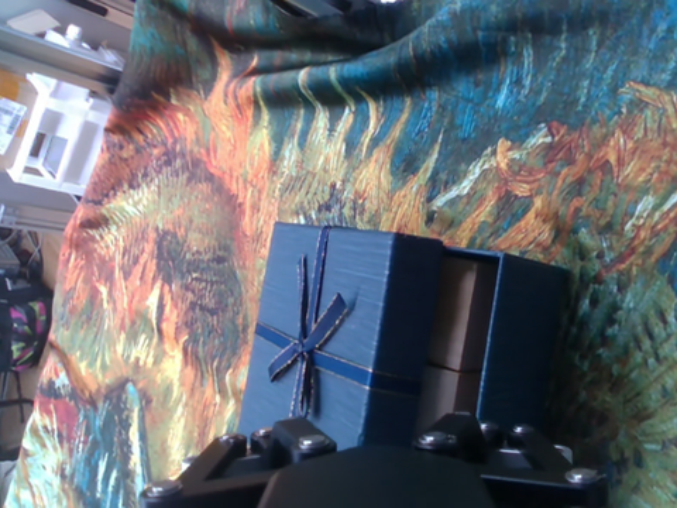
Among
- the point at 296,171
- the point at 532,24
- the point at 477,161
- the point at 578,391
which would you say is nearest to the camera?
the point at 578,391

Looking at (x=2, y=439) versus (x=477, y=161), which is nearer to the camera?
(x=477, y=161)

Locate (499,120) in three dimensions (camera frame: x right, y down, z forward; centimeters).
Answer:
(10.3, -8.5, 40.0)

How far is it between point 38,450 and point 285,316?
0.529m

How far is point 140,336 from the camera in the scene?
0.666 meters

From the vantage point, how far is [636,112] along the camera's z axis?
0.340 m

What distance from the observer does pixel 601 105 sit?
35.4 cm

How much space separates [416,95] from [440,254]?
16.2cm

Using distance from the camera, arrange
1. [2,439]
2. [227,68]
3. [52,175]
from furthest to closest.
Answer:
[2,439] → [52,175] → [227,68]

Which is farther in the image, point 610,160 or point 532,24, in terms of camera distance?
point 532,24

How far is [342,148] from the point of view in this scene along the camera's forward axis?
1.633 feet

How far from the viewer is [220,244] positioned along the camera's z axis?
593mm

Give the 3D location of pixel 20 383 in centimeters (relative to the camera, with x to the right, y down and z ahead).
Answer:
(-133.5, 54.3, 281.5)

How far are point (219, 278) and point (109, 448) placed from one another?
0.235m

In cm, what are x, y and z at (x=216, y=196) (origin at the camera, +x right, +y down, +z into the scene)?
(-11.4, -5.4, 60.8)

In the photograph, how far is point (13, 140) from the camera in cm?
156.7

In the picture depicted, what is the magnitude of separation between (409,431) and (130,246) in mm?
461

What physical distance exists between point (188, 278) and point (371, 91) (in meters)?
0.269

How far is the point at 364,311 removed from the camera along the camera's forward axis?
33.2 cm

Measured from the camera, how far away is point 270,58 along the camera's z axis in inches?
22.27

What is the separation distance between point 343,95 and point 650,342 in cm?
28.3

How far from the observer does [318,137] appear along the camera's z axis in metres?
0.519

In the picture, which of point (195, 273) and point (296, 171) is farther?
point (195, 273)
